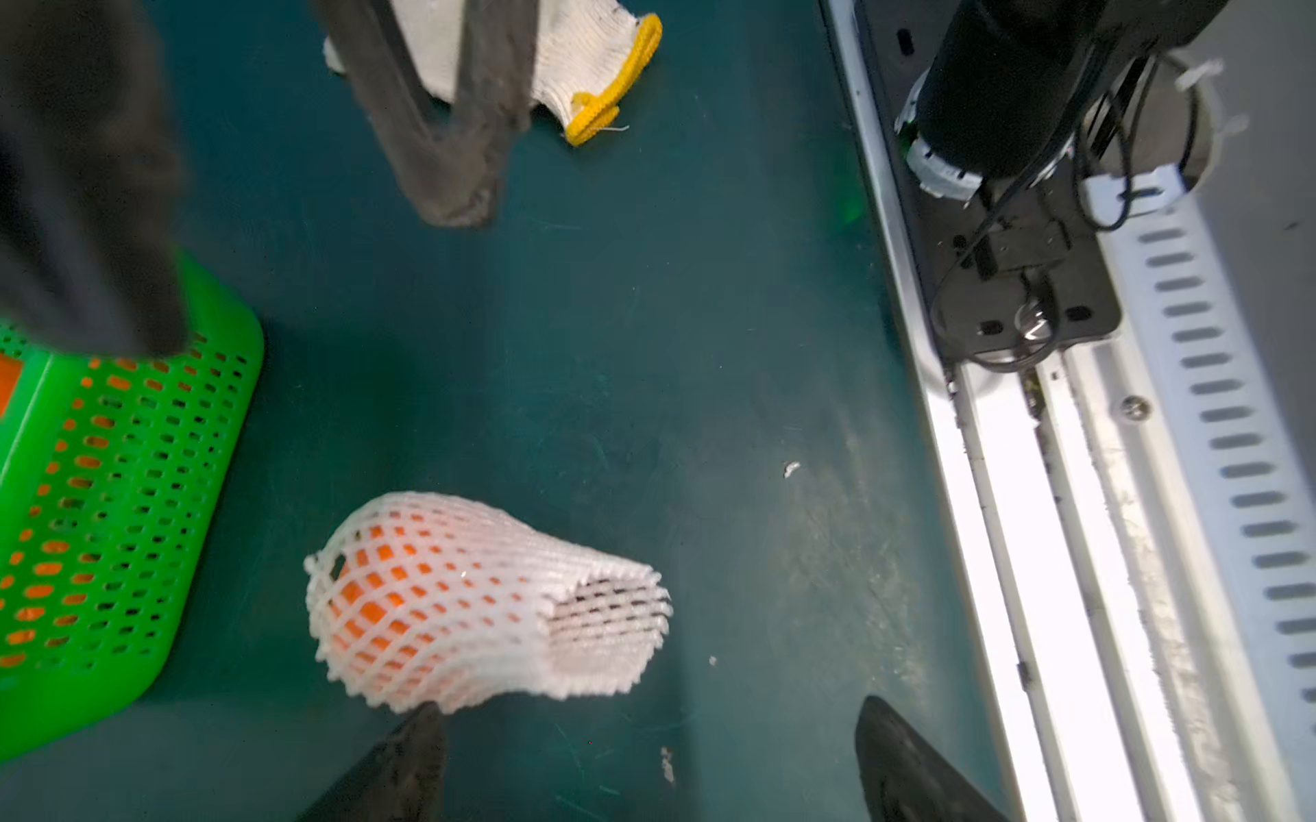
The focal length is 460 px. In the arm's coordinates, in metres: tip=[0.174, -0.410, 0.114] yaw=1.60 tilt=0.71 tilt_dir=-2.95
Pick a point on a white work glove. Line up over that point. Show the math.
White work glove: at (596, 46)
Where the gripper would land: (685, 628)
Gap right in the image ≈ -0.037 m
Gap up in the image ≈ 0.268 m
Image right, in the arm's axes = (cos(yaw), sin(yaw)) = (cos(1.60), sin(1.60)) = (-0.029, 1.000)
Image up, in the arm's axes = (-sin(yaw), cos(yaw)) = (-1.000, -0.029)
Move = gap right * image right + gap up * image up = -0.037 * (-0.029, 1.000) + 0.268 * (-1.000, -0.029) = (-0.267, -0.045) m
Target = tip + move = (0.174, -0.410) + (-0.267, -0.045) = (-0.093, -0.455) m
Distance to move = sqrt((-0.267)^2 + (-0.045)^2) = 0.271 m
Already lined up (within 0.02 m)? 0.271 >= 0.02, so no
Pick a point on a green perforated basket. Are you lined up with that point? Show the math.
Green perforated basket: at (116, 432)
Where the gripper would land: (685, 628)
Gap right in the image ≈ -0.213 m
Gap up in the image ≈ 0.073 m
Image right, in the arm's axes = (cos(yaw), sin(yaw)) = (cos(1.60), sin(1.60)) = (-0.029, 1.000)
Image up, in the arm's axes = (-sin(yaw), cos(yaw)) = (-1.000, -0.029)
Move = gap right * image right + gap up * image up = -0.213 * (-0.029, 1.000) + 0.073 * (-1.000, -0.029) = (-0.067, -0.215) m
Target = tip + move = (0.174, -0.410) + (-0.067, -0.215) = (0.107, -0.625) m
Distance to move = sqrt((-0.067)^2 + (-0.215)^2) = 0.225 m
Lined up (within 0.02 m)? 0.225 >= 0.02, so no
